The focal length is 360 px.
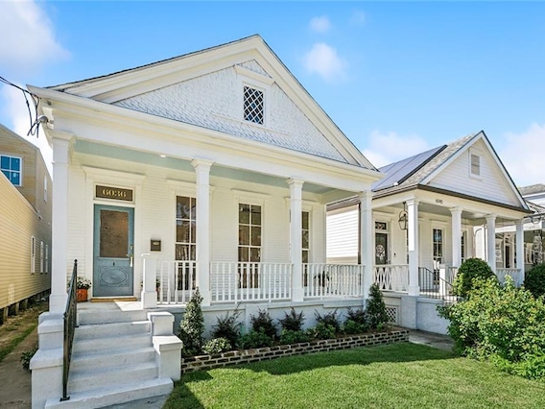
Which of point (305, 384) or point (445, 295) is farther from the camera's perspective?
point (445, 295)

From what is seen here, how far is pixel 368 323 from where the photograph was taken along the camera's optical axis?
8275 mm

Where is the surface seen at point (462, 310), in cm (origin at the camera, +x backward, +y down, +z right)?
(-678, 201, 362)

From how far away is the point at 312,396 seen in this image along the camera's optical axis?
4667 mm

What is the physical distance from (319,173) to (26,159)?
46.4 ft

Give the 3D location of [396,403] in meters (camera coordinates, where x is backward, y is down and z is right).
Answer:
(-4.48, 2.50, 1.56)

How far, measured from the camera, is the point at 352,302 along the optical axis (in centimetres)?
857

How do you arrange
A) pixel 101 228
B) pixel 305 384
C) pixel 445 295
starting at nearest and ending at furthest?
pixel 305 384
pixel 101 228
pixel 445 295

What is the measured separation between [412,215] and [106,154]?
26.8 ft

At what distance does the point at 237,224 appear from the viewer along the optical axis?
9.33m

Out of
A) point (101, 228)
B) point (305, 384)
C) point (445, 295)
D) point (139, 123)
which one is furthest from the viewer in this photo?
point (445, 295)

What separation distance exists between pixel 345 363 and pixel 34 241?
44.4ft

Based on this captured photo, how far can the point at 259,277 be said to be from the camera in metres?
7.49

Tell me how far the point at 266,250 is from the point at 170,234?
107 inches

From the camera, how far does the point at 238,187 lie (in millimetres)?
9417

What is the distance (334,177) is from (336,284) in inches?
105

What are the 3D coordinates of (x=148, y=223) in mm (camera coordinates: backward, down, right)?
(-8023, 420, -2788)

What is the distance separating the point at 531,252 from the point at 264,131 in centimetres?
1814

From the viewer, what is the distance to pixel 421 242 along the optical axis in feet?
44.5

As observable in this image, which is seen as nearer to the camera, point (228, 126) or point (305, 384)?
point (305, 384)

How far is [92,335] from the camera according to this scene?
17.6 ft

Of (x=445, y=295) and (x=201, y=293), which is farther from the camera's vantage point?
(x=445, y=295)

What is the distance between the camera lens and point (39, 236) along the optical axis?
15.9 metres
